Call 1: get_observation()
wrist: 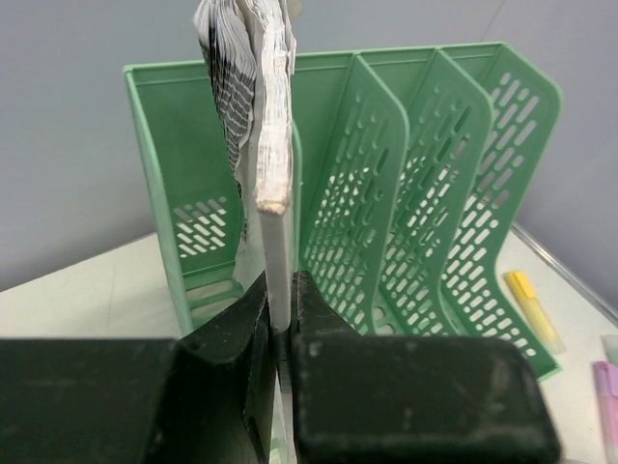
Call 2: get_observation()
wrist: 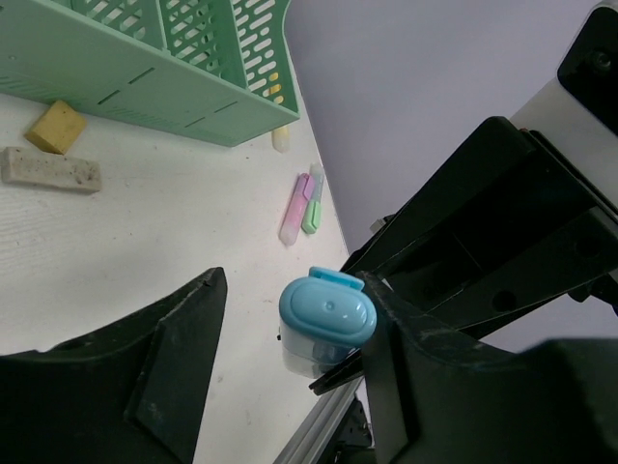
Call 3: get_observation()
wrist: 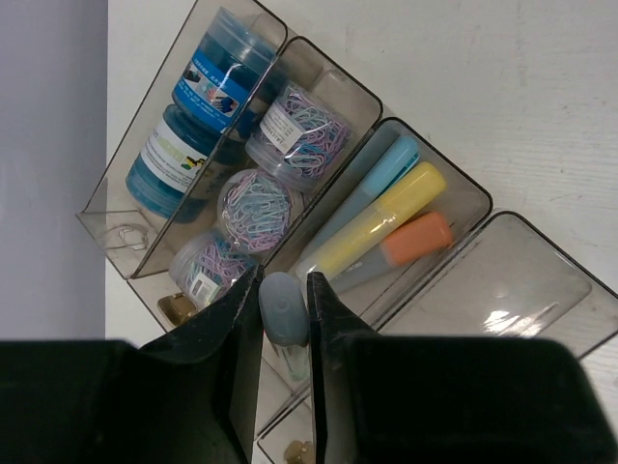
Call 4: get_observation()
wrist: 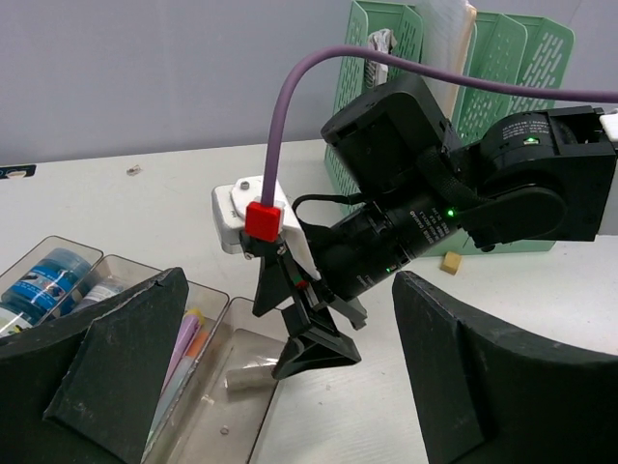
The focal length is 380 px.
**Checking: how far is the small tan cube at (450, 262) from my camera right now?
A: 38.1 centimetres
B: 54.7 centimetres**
B: 54.7 centimetres

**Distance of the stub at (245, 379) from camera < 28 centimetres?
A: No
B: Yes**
A: No

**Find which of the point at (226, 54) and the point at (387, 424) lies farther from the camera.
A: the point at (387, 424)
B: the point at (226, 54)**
B: the point at (226, 54)

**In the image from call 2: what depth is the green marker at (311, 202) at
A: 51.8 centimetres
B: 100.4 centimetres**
A: 51.8 centimetres

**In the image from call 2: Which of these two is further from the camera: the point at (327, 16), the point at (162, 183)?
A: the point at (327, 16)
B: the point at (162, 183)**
A: the point at (327, 16)

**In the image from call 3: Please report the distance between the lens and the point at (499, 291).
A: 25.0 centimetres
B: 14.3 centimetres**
A: 25.0 centimetres

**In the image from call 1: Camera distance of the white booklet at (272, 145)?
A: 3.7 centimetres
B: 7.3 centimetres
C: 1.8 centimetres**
B: 7.3 centimetres

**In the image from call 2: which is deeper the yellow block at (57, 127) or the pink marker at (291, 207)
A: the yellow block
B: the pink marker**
B: the pink marker

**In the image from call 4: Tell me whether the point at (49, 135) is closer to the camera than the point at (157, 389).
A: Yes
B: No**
B: No

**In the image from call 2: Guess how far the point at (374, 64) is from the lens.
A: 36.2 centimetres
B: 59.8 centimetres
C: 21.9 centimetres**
B: 59.8 centimetres

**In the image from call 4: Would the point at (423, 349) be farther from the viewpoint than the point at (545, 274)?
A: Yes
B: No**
B: No

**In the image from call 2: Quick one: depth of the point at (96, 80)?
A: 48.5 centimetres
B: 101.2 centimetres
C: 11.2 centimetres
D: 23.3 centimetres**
D: 23.3 centimetres

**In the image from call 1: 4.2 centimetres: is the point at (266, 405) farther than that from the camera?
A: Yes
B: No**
A: Yes

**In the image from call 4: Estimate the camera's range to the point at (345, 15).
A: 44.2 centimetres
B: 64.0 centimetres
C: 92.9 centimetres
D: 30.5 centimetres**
B: 64.0 centimetres

